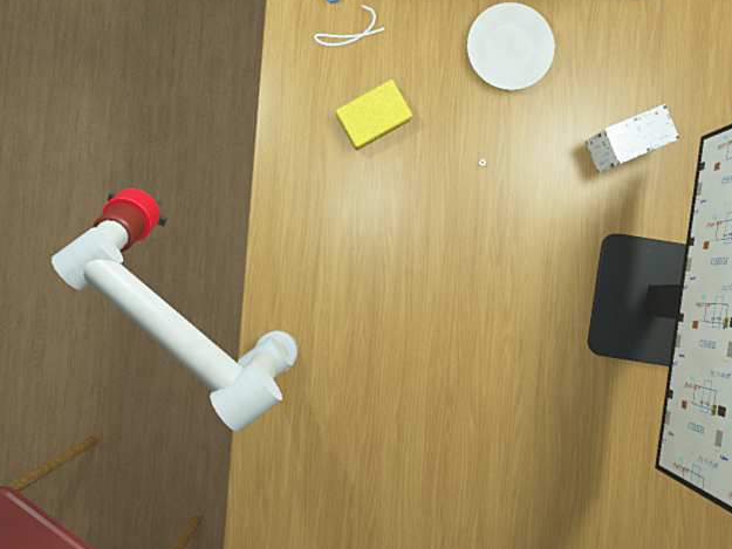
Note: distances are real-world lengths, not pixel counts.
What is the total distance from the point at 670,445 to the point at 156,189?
1.452m

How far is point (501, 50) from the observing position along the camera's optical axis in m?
0.997

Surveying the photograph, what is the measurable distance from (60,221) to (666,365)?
1613mm

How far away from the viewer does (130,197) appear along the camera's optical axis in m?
0.783

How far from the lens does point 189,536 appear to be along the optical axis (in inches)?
59.26

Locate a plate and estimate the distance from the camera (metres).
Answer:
(511,46), 0.997 metres

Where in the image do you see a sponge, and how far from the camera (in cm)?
[374, 115], 96.0 cm

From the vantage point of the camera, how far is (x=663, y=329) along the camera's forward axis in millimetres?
990

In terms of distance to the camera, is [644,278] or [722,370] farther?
[644,278]

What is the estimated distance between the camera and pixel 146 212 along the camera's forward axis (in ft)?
2.581

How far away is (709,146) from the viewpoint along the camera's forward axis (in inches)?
33.84

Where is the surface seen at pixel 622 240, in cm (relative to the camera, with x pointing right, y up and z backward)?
(45.4, 6.0, -99.1)

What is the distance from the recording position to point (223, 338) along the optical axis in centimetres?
166.1

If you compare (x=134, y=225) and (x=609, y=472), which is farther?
(x=609, y=472)

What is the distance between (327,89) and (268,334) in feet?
1.446

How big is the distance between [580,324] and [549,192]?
0.793ft

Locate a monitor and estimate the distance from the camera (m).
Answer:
(700, 323), 0.814 m

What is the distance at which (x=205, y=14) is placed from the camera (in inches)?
66.14

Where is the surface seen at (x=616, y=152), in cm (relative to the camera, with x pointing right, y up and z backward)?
(41.4, 20.1, -92.5)

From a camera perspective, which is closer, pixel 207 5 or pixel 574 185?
pixel 574 185
